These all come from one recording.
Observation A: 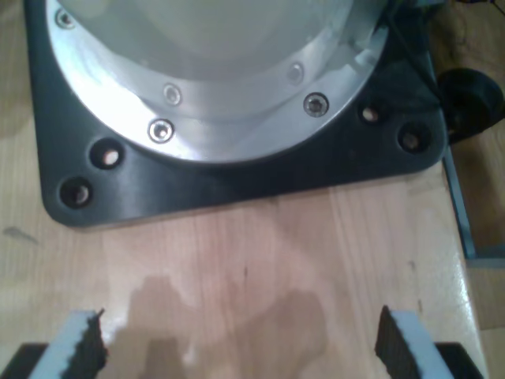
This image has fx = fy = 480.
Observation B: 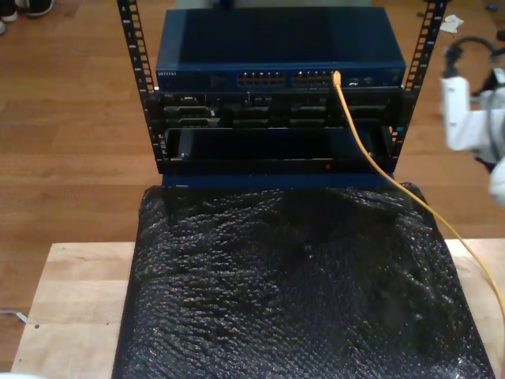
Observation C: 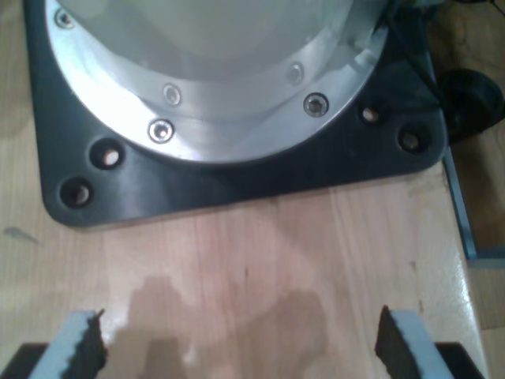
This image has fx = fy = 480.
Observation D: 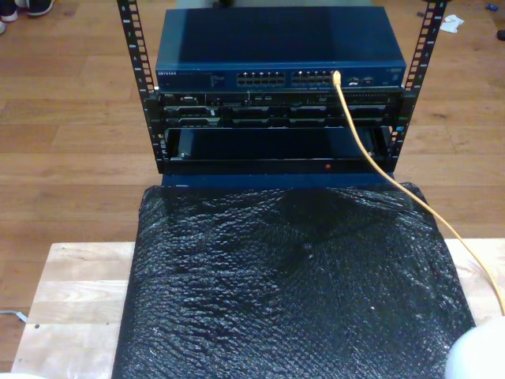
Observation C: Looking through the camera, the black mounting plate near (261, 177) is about 0.17 meters away.
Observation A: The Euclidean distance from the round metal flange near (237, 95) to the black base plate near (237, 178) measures 0.03 meters.
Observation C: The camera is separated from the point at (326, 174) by 0.17 meters.
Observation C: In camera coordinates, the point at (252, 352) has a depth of 0.17 meters.
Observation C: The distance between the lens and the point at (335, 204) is 0.18 meters.
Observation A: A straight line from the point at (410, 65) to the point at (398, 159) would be 0.03 meters long.
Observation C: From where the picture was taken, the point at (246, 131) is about 0.16 meters away.
